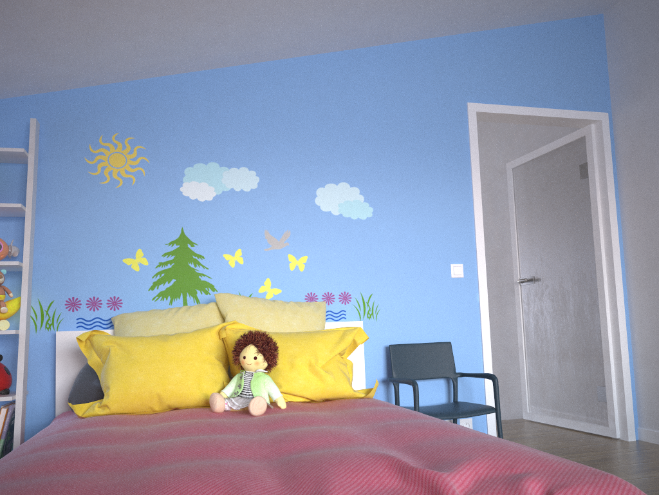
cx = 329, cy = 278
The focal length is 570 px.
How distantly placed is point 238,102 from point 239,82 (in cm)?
12

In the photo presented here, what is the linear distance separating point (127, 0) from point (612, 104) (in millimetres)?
3083

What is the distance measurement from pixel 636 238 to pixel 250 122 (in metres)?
2.50

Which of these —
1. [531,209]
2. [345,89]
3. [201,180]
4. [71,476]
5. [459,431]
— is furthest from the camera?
[531,209]

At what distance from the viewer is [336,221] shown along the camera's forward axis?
3231 mm

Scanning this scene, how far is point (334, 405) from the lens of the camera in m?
2.27

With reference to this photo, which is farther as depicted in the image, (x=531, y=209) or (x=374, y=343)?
(x=531, y=209)

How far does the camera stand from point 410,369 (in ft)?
10.4

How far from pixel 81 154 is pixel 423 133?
6.29 feet

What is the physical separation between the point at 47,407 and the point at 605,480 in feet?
8.22

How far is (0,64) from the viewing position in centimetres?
253

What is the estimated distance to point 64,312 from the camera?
9.25ft

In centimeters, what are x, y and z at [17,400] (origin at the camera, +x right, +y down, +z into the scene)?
(-135, 53, 247)

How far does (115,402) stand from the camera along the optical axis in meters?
2.20

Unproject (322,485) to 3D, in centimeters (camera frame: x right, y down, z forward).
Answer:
(-1, 41, 113)

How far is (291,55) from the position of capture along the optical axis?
3.22 m

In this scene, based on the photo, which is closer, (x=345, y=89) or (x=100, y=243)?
(x=100, y=243)

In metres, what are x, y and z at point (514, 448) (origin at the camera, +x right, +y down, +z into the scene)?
(0.46, 0.42, 1.40)

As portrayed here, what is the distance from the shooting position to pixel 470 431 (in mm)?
1668

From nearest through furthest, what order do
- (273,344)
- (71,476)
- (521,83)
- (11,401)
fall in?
(71,476) → (273,344) → (11,401) → (521,83)

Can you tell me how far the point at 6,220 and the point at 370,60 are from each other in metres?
2.17

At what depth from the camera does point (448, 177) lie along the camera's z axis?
3439 millimetres

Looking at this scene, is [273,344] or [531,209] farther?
[531,209]
